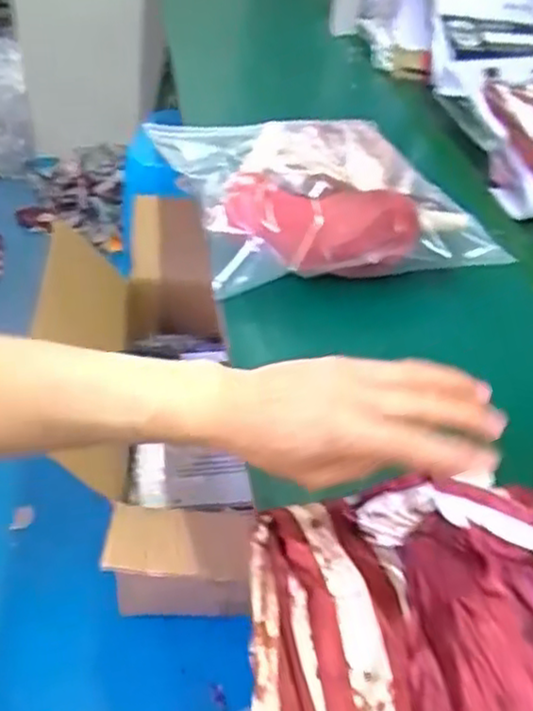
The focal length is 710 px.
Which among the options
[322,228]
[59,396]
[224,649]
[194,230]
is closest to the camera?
[59,396]

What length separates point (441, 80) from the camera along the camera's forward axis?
102.8 centimetres

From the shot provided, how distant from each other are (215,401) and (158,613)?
0.894 meters

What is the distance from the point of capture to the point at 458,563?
440mm

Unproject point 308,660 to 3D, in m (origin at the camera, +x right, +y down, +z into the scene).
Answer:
(0.026, 0.186, 0.420)

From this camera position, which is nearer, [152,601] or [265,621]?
[265,621]

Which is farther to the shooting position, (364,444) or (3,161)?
(3,161)

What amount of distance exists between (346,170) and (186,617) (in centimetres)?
80.7

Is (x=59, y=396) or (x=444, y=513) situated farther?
(x=444, y=513)

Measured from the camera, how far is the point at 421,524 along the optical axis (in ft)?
1.516

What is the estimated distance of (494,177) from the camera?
88.6 cm

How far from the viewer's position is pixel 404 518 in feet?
1.547

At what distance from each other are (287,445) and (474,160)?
0.767m

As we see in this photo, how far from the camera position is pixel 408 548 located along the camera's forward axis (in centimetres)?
45.6

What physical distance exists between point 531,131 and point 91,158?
1.603 meters

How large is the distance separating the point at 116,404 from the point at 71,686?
0.945m

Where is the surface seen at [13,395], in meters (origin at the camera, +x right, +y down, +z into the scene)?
(-0.144, 0.023, 0.406)

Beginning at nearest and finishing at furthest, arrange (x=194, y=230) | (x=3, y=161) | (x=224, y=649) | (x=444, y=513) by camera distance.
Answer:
(x=444, y=513), (x=224, y=649), (x=194, y=230), (x=3, y=161)

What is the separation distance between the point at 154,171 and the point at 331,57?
43.1 centimetres

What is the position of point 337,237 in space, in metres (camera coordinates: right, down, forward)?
(0.065, -0.106, 0.655)

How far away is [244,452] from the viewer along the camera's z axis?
43.7 cm

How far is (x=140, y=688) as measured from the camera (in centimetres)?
115.7

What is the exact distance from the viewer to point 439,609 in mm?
404
